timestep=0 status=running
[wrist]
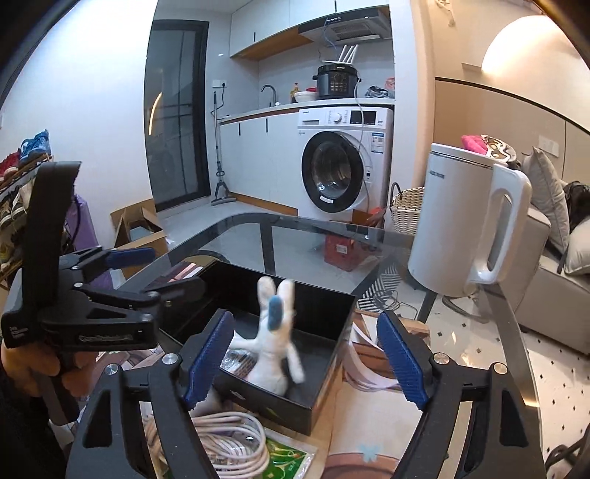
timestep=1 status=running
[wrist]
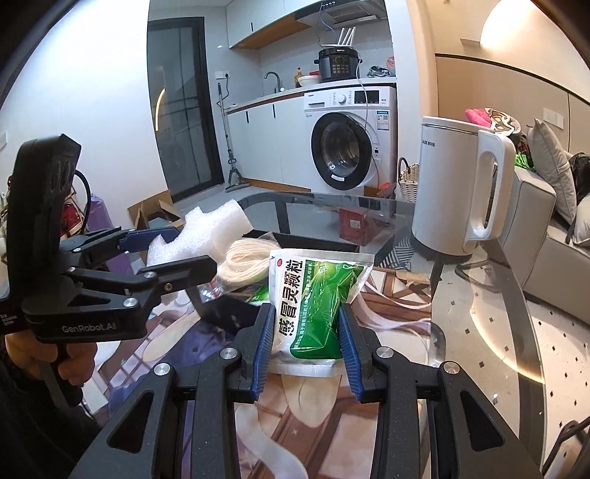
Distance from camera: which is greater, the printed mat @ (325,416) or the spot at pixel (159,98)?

The spot at pixel (159,98) is further.

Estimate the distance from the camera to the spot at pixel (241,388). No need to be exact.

Roughly 63 mm from the viewpoint.

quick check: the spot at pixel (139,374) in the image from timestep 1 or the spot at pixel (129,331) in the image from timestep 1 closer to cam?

The spot at pixel (129,331) in the image from timestep 1 is closer to the camera.

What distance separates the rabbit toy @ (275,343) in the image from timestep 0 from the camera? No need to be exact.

The camera is 192 mm from the rabbit toy @ (275,343) in the image from timestep 0.

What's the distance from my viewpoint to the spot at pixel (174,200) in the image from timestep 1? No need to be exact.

Close to 1976 mm.

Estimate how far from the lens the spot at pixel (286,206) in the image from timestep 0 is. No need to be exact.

Estimated at 1780 mm.

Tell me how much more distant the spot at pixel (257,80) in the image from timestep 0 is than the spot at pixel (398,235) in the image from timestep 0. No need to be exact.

Around 1488 mm, I think.

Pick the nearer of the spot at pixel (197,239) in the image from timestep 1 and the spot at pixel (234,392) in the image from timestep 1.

The spot at pixel (234,392) in the image from timestep 1 is closest.

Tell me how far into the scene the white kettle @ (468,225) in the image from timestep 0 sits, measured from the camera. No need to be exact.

It's 253 mm away.

